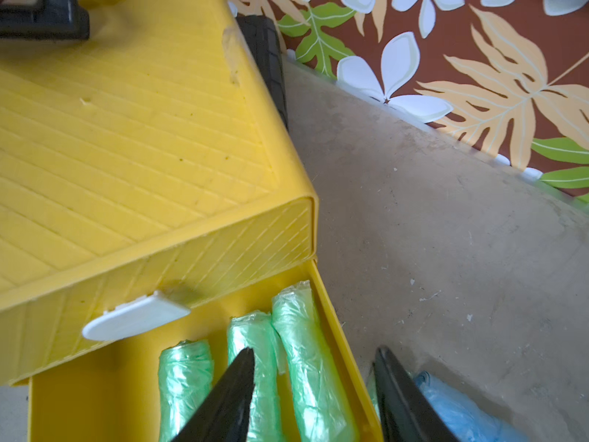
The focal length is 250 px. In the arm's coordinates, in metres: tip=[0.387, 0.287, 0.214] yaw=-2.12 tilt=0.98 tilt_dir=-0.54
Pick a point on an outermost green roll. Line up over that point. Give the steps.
Outermost green roll: pixel (307, 344)
Spot straight below the gripper: (314, 366)
Gap right in the picture ≈ -0.005 m
Gap up in the picture ≈ 0.012 m
Picture right, in the arm's axes = (cos(yaw), sin(yaw)) = (cos(-2.12), sin(-2.12)) = (-0.522, -0.853)
Picture up, in the arm's axes = (-sin(yaw), cos(yaw)) = (0.853, -0.522)
Move = gap right × picture right + gap up × picture up = -0.005 × (-0.522, -0.853) + 0.012 × (0.853, -0.522) = (0.013, -0.002) m
New position = tip + move = (0.387, 0.287) + (0.013, -0.002) = (0.400, 0.285) m
Length of the move = √(0.013² + (-0.002)²) = 0.013 m
Lined up before the move (within 0.02 m)? 0.013 < 0.02, so yes
